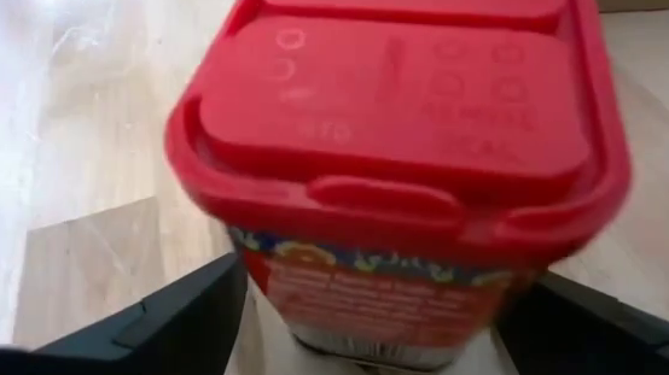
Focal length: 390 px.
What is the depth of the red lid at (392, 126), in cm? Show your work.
Real size ≈ 6.1 cm
Opposite edges: (169, 126), (620, 126)
Apparent size = 620 − 169 = 451 px
Depth = focal length × real size / apparent size = 390 × 6.1 / 451 = 5.3 cm
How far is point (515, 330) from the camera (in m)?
0.09
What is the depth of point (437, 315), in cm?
6.8
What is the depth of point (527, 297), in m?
0.09
